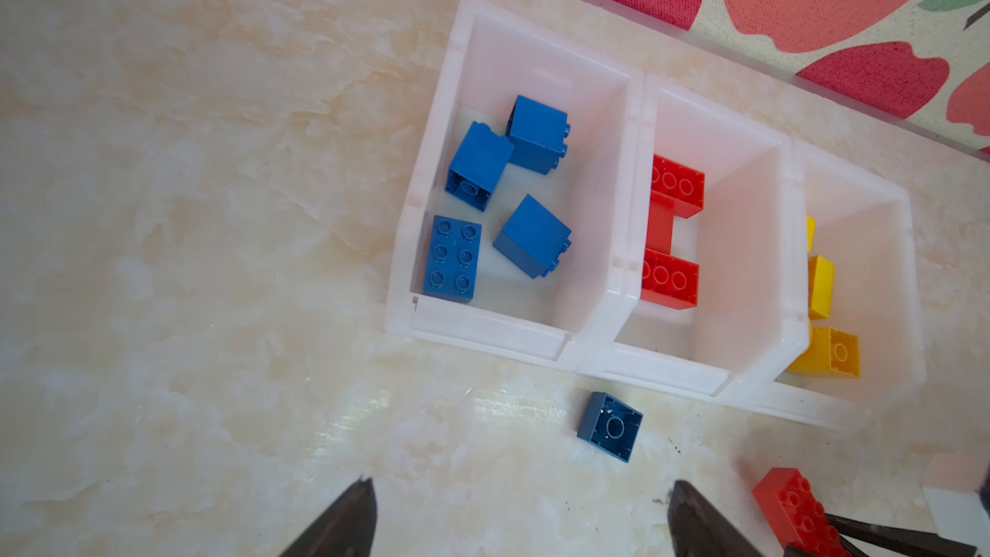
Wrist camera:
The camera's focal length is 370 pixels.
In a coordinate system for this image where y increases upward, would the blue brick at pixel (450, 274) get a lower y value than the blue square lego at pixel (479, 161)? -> yes
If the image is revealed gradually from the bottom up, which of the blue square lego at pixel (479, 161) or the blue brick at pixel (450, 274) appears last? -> the blue square lego
